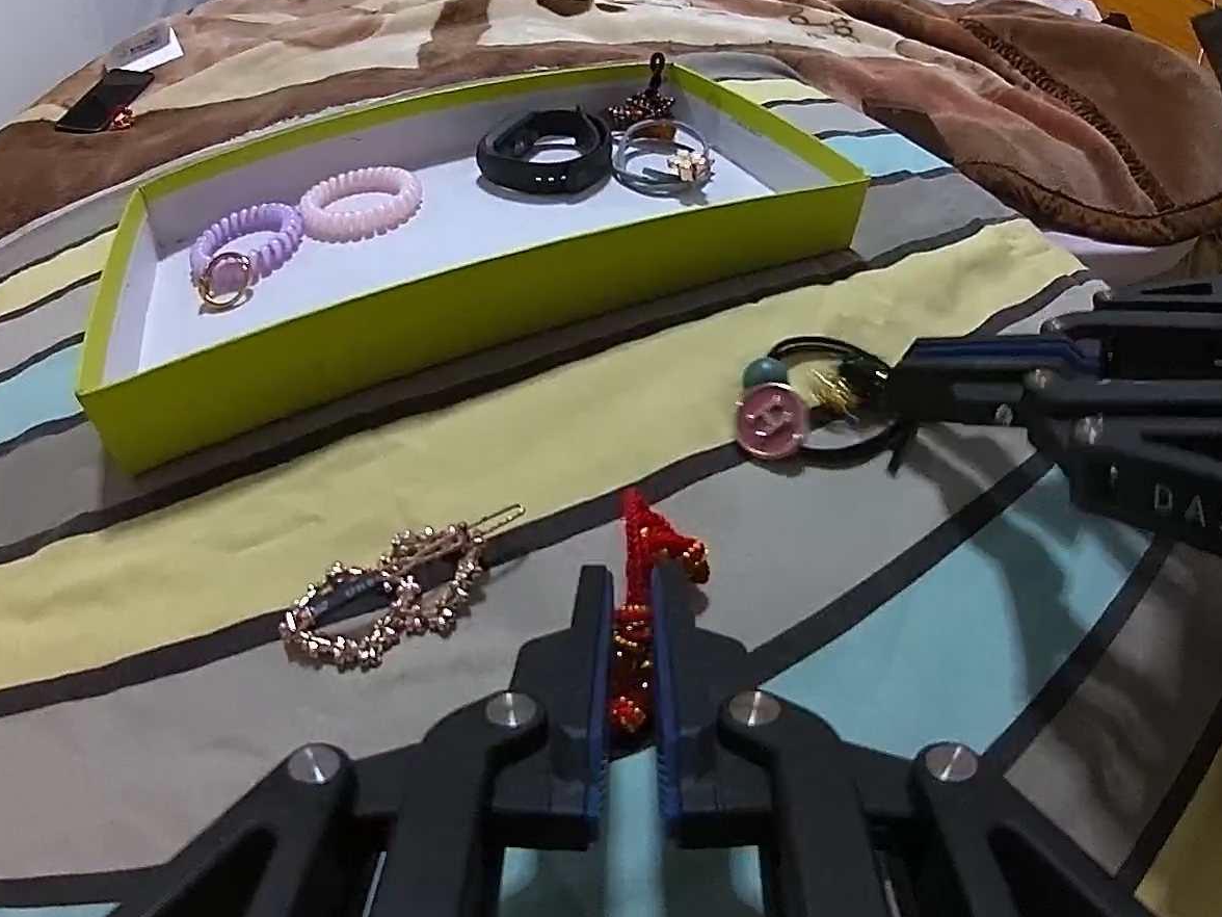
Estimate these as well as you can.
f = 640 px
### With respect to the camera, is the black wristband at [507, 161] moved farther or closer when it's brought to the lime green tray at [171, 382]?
closer

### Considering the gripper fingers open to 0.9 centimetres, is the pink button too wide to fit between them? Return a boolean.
true

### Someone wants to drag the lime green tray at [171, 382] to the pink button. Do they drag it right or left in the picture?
right

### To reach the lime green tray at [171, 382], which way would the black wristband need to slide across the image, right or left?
left

